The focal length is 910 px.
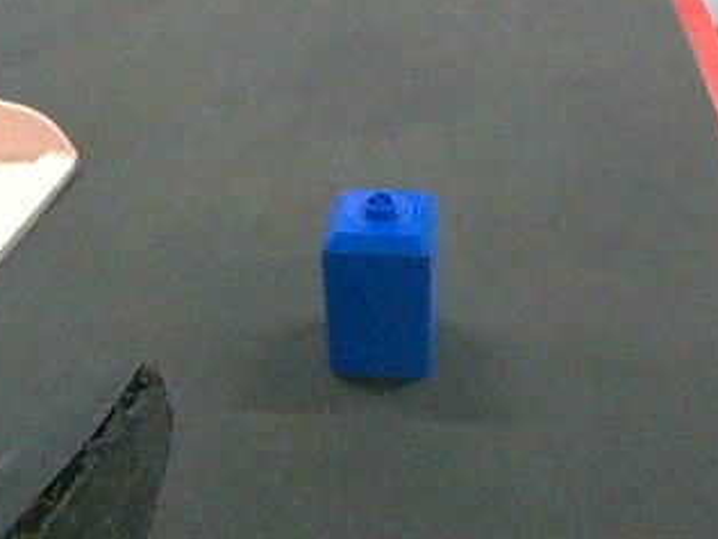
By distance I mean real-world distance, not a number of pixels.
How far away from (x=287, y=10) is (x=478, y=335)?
49.0 centimetres

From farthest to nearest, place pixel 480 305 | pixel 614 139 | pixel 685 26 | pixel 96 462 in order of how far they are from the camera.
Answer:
1. pixel 685 26
2. pixel 614 139
3. pixel 480 305
4. pixel 96 462

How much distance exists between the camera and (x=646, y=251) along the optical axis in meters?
0.492

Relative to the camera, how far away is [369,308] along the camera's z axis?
15.32 inches

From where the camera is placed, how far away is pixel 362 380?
41.1 cm

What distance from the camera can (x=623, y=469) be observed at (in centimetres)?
36.5

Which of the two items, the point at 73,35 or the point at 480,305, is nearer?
the point at 480,305

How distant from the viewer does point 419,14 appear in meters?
0.812

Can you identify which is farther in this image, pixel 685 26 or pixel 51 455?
pixel 685 26

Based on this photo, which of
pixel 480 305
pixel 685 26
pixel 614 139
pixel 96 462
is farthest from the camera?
pixel 685 26

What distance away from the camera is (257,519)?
35.5 cm

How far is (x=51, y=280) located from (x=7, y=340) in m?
0.046

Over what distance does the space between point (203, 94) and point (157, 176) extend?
12.4 centimetres

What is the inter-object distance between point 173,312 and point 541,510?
20.5 centimetres

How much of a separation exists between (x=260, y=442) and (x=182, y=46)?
461 millimetres

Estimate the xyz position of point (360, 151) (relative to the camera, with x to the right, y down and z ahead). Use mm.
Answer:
(2, -78, 598)

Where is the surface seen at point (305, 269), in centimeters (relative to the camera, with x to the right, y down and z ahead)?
(-2.7, -0.1, 48.5)

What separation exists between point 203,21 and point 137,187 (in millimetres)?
298

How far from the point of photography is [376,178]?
567 mm

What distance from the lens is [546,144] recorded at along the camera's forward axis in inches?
23.74

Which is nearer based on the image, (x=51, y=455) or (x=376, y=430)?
(x=51, y=455)

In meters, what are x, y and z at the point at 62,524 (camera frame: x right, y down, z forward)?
(-0.025, 0.021, 0.081)

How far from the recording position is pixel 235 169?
578mm
